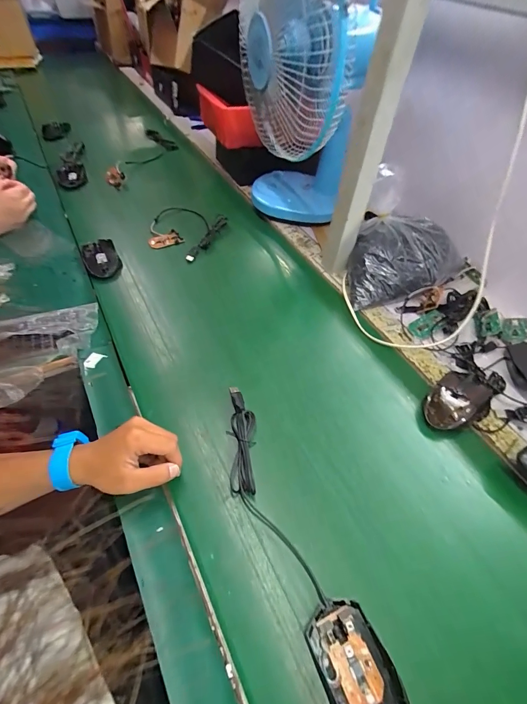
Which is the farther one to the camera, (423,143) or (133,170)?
(133,170)

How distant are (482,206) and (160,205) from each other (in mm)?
757

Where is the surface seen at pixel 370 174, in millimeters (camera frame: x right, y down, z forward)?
(166, -274, 521)

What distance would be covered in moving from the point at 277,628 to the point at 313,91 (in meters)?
0.735

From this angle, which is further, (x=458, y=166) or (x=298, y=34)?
(x=458, y=166)

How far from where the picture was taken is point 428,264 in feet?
1.980

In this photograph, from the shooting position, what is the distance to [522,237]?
21.01 inches

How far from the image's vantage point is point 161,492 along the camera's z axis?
39.0 centimetres

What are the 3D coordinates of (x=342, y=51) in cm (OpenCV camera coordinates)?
(11.7, -44.3, 49.7)

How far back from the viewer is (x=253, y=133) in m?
0.790

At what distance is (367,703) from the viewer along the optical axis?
0.291m

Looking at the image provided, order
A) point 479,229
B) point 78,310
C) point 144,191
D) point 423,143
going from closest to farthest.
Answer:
point 78,310 < point 423,143 < point 479,229 < point 144,191

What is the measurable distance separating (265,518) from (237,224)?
617 mm

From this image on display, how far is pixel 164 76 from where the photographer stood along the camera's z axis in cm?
121.1

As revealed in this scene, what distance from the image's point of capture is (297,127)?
616mm

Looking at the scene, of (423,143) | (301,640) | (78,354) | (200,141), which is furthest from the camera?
(200,141)

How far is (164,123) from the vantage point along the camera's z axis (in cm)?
115.3

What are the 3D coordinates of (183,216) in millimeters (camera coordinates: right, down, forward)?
(-187, -316, 789)

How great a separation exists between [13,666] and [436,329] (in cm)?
75.5

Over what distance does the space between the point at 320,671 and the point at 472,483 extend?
0.276 meters

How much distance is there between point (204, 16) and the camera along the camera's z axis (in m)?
0.972

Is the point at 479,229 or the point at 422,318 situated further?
the point at 479,229
